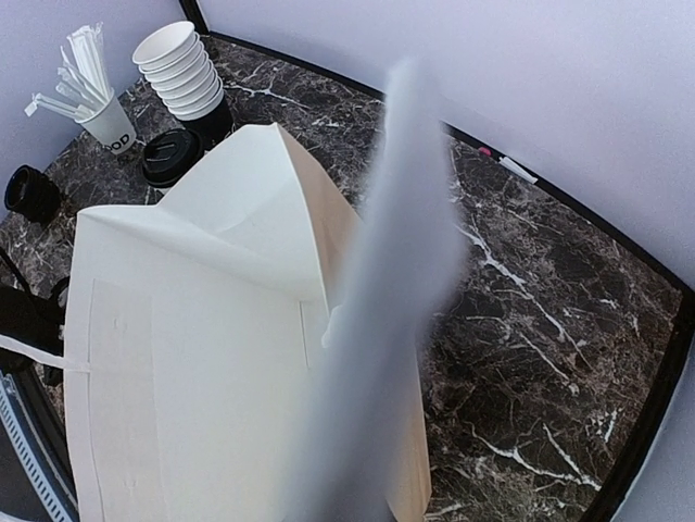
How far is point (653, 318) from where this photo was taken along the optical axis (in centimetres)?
36.6

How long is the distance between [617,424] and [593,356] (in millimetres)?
92

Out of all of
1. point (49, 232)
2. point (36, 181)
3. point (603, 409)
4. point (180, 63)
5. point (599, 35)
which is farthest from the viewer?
point (49, 232)

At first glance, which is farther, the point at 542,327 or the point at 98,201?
the point at 98,201

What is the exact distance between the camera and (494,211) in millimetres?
458

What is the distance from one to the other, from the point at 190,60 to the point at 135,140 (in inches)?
11.61

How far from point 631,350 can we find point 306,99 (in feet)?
2.017

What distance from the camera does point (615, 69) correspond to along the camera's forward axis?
286 millimetres

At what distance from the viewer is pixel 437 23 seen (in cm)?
41.1

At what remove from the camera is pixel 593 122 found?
14.07 inches

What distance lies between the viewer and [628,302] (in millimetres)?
380

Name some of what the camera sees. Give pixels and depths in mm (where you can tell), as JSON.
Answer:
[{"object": "table", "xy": [543, 327], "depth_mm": 388}, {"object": "bag", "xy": [197, 360]}, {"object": "lidded coffee", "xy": [169, 156], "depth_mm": 407}]

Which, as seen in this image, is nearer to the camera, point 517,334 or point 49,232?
point 517,334

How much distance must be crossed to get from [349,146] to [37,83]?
2.296 ft

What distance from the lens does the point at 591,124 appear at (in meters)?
0.363

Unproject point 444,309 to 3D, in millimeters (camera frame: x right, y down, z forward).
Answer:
(124, 55, 414)

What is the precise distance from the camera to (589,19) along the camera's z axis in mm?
267

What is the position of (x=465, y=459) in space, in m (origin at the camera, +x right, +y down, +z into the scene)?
(0.136, 0.210, 0.342)
